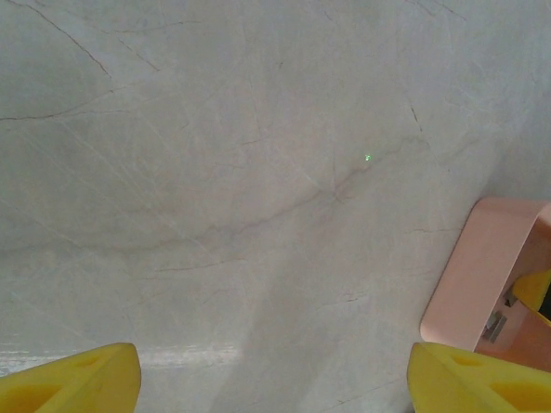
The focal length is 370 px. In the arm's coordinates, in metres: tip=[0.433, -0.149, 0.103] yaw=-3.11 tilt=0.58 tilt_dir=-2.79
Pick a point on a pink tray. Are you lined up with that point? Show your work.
Pink tray: pixel (512, 238)
Where the gripper would land: (174, 261)
Error right in the picture ≈ 0.204 m
Error up in the picture ≈ -0.015 m, after correcting for the viewing angle (in raw pixels, the point is above the landing spot)
Picture right, in the arm's axes = (cos(yaw), sin(yaw)) = (cos(-3.11), sin(-3.11)) = (-1.000, -0.032)
Picture up, in the arm's axes = (-sin(yaw), cos(yaw)) = (0.032, -1.000)
Move = error right × picture right + error up × picture up = 0.204 × (-1.000, -0.032) + (-0.015) × (0.032, -1.000) = (-0.204, 0.008) m
Target = tip + move = (0.433, -0.149) + (-0.204, 0.008) = (0.229, -0.141) m
Distance to move = √((-0.204)² + 0.008²) = 0.204 m
Lined up (within 0.02 m)? 0.204 ≥ 0.02, so no
